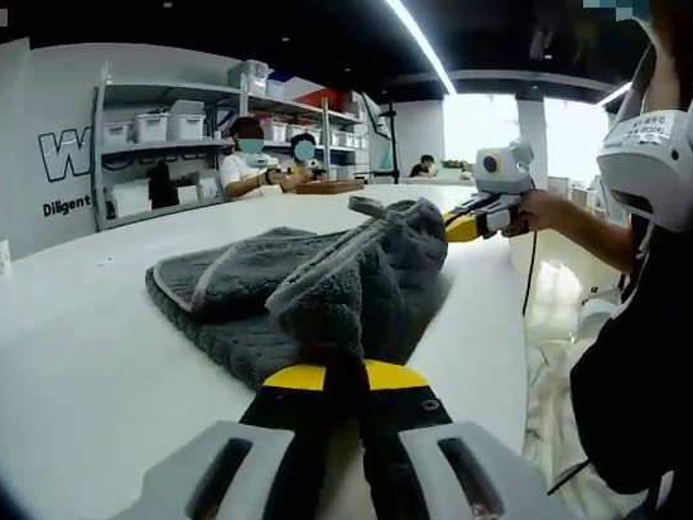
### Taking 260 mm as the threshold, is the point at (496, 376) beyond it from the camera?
Nope

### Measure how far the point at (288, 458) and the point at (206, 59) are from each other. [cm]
382.6 cm

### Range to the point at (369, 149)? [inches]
201.6 in

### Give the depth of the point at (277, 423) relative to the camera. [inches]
2.6 in

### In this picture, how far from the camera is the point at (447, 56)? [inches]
139.5 in

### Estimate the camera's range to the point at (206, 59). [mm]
2315 mm

